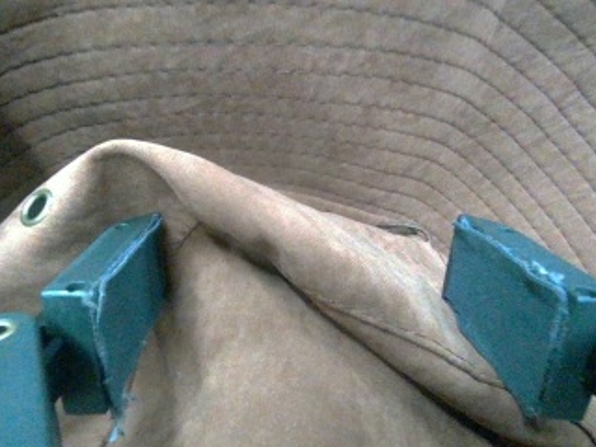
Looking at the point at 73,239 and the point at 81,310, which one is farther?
the point at 73,239

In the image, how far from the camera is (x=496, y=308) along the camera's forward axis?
0.280ft

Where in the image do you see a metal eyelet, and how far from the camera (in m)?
(38, 205), 0.086 m

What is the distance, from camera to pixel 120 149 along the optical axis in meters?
0.083

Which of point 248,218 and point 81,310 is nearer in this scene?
point 81,310

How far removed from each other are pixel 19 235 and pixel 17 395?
0.047 metres

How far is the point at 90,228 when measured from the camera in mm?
88

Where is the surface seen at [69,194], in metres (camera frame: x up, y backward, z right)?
(0.006, -0.083, -0.049)

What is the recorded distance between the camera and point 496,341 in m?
0.086

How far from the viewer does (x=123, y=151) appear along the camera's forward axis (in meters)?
0.083

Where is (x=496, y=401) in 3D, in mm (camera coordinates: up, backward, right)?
(-35, -83, 39)

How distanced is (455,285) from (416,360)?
0.077ft

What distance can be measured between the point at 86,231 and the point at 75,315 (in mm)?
31

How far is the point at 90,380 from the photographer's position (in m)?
0.066

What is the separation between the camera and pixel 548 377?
0.073 m

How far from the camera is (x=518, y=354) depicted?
8.0 centimetres
